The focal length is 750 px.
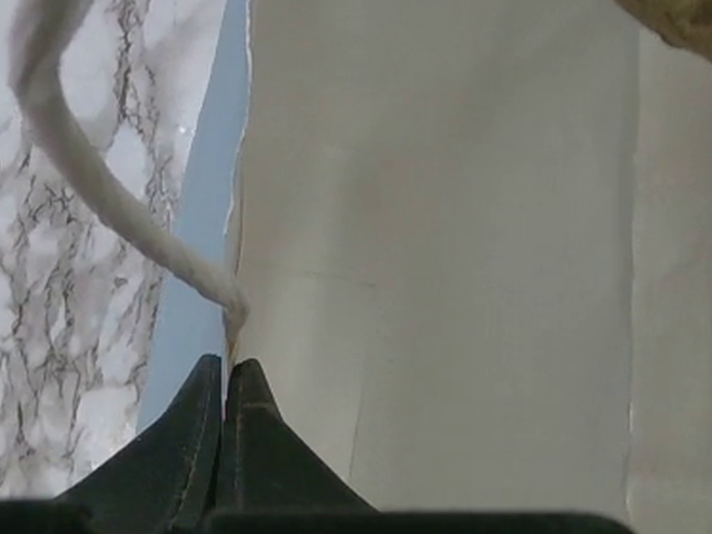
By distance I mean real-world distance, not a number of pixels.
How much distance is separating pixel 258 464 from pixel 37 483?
32.0 centimetres

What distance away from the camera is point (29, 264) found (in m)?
0.38

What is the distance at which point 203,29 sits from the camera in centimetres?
41.2

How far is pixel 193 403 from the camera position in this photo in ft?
0.37

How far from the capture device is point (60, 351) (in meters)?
0.37

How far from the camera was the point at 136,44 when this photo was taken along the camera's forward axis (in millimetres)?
404

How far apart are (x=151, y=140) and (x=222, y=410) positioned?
31.4 centimetres

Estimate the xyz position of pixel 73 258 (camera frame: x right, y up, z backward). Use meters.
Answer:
(-0.149, 0.005, -0.380)

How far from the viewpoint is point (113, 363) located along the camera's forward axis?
37.6 centimetres

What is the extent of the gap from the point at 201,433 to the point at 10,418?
0.31 metres

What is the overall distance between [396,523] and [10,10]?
0.44m

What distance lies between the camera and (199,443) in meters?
0.10

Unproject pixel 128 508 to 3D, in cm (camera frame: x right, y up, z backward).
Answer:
(-2.3, -2.5, -7.4)

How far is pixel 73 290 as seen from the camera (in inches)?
14.86

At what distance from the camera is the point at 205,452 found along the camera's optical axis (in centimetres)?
9.3

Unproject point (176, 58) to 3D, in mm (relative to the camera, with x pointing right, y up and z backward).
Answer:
(-100, 116, -407)
